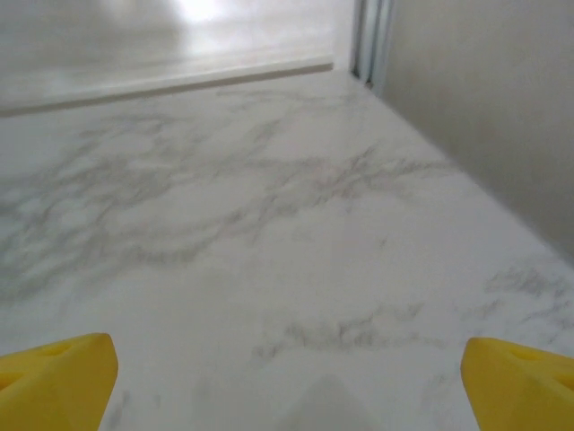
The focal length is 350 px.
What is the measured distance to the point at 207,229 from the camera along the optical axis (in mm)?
250

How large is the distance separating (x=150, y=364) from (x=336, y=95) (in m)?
0.336

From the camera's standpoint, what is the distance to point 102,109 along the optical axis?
0.387 meters

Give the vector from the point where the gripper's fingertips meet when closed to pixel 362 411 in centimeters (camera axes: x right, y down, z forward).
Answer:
(3.4, 5.3, 6.8)

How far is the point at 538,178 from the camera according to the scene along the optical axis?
284mm

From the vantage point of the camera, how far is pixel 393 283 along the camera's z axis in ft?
0.702

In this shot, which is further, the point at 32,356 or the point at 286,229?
the point at 286,229

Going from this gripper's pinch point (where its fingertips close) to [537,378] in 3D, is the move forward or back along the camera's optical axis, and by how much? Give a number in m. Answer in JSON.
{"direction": "back", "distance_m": 0.026}

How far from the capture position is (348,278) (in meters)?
0.217

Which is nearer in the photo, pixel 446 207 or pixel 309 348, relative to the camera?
pixel 309 348

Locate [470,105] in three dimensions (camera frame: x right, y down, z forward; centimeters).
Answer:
(17.9, -11.0, 34.1)

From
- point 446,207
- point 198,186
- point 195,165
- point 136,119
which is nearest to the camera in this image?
point 446,207

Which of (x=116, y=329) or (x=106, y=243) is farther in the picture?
(x=106, y=243)

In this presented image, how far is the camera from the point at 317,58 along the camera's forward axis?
1.573 ft

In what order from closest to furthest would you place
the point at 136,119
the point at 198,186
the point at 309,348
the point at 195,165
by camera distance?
the point at 309,348
the point at 198,186
the point at 195,165
the point at 136,119

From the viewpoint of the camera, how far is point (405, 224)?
0.823 ft

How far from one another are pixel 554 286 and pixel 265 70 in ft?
1.300

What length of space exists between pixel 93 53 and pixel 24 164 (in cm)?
15.9

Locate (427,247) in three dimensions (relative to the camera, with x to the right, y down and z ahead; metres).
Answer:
(0.093, 0.019, 0.234)

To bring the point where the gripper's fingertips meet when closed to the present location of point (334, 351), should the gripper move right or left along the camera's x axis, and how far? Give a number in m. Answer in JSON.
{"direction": "right", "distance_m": 0.024}

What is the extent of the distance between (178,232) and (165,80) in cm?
26.8

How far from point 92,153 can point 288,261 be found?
8.73 inches

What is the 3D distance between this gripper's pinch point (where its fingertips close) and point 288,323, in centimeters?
10.5

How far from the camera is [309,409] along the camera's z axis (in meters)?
0.163

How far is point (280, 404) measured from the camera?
16.5cm

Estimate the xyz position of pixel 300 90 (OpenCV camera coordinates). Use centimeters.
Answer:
(1.7, -15.2, 41.7)

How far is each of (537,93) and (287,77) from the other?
27.3 cm
